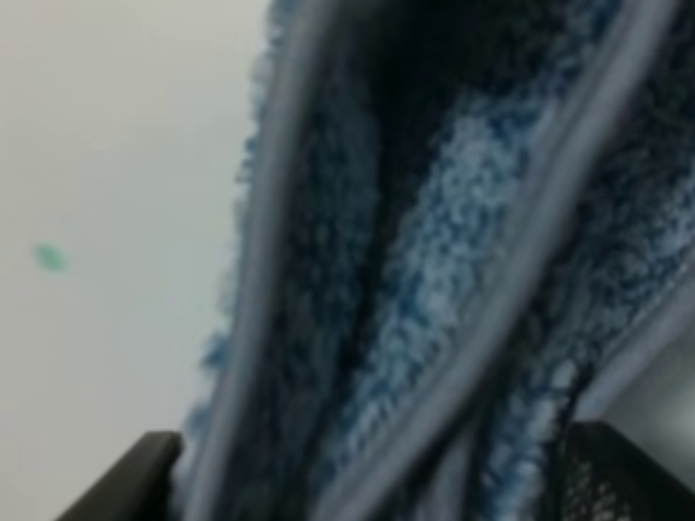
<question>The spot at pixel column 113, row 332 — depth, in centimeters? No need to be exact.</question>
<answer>Around 23 centimeters.</answer>
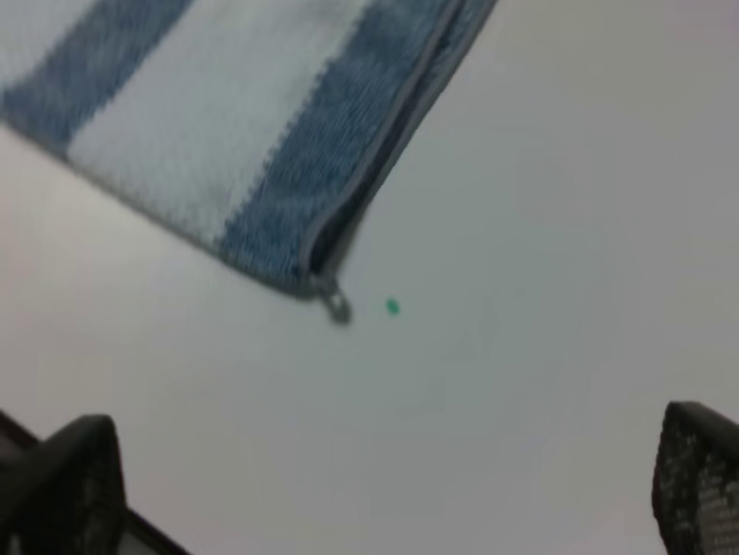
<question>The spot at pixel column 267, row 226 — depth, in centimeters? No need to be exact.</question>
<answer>Around 35 centimeters.</answer>
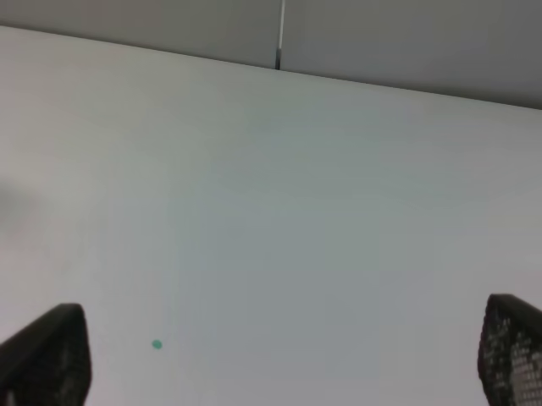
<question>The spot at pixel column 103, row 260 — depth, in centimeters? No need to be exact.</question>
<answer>Around 44 centimeters.</answer>
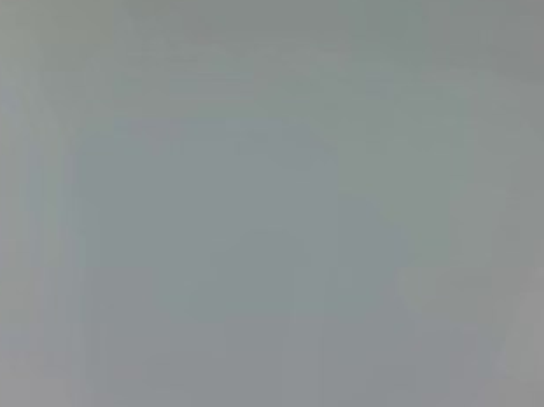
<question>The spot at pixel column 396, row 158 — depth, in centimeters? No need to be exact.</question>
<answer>Around 50 centimeters.</answer>
